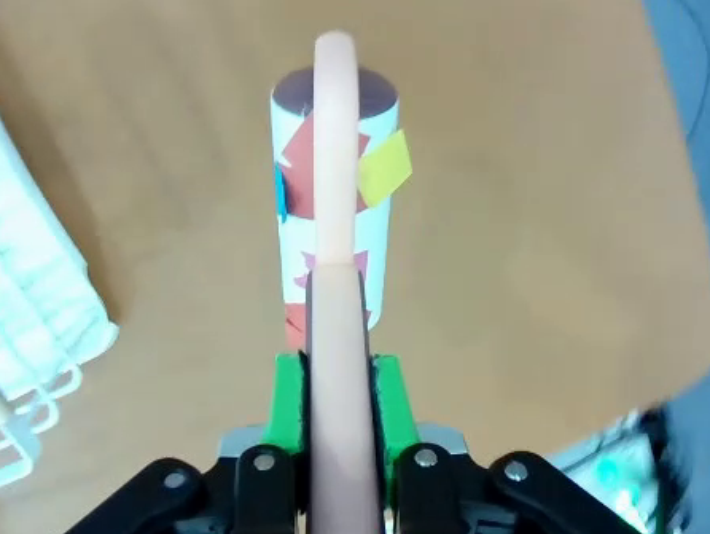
farthest of the roll seen at x=330, y=184 and the spot at x=583, y=386	The spot at x=583, y=386.
distant one of the spot at x=233, y=149, the spot at x=290, y=477	The spot at x=233, y=149.
the spot at x=508, y=61/the spot at x=486, y=325 closer to camera	The spot at x=508, y=61.
closer to viewer the spot at x=295, y=34 vs the spot at x=351, y=149	The spot at x=351, y=149.
